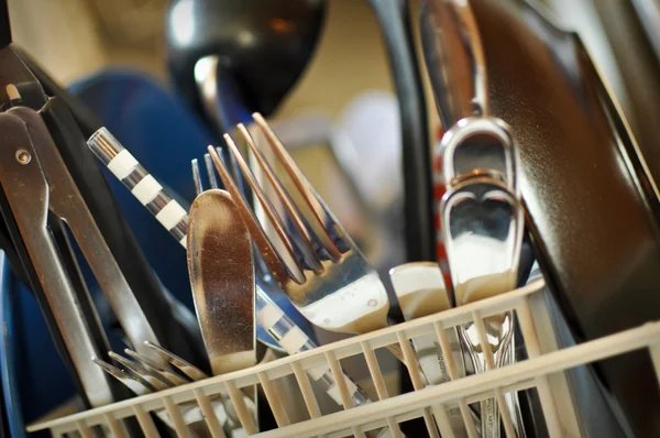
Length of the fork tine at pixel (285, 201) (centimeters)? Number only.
5.1

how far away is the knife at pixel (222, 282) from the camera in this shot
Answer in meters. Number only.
0.283

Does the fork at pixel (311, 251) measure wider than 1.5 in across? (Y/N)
N

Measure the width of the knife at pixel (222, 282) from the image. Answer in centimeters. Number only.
1.9

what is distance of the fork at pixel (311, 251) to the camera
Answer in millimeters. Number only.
278

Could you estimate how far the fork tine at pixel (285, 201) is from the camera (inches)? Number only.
11.1

